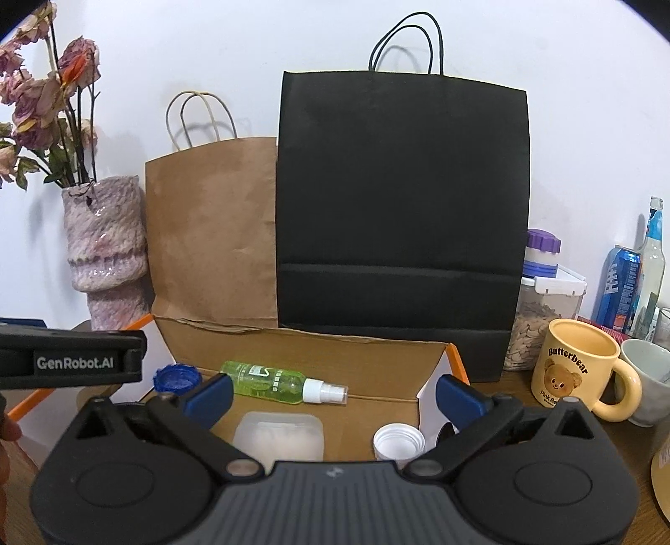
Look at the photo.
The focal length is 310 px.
The z-distance from the camera to the spot at <426, 98> is 23.9 centimeters.
The camera sees the spot at <570, 280> at a depth of 28.6 centimeters.
From the lens, the spot at <146, 228> is about 39.4 centimeters away.
Of the spot at <217, 314> and the spot at <552, 304>, the more distant from the viewpoint is the spot at <217, 314>.
By my estimate, the spot at <460, 299> is 29.9 centimeters from the camera.
The distance from the spot at <158, 178> to the spot at <426, 98> is 34.6 centimeters.
